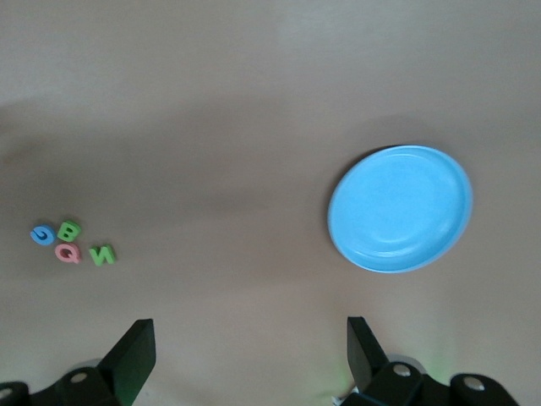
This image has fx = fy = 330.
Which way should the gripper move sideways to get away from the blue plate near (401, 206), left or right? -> Left
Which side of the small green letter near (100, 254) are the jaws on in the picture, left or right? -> Right
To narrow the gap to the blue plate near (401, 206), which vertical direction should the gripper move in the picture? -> Up
